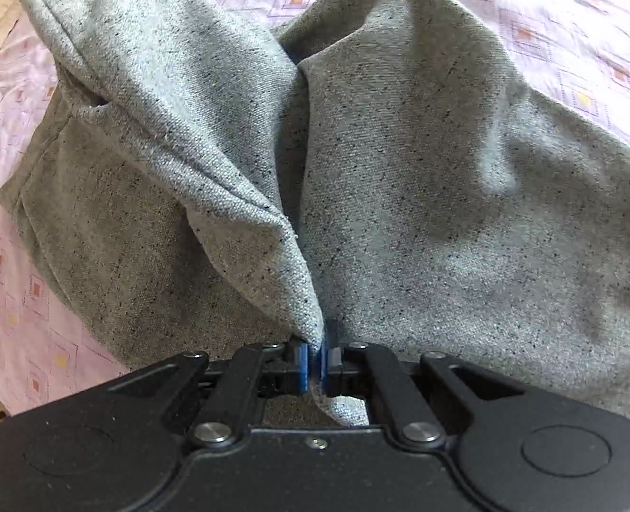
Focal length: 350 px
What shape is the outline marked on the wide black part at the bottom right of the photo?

An oval

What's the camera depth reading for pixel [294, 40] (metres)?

0.170 m

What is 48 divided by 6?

8

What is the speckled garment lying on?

A pink patterned cloth

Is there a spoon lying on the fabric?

No

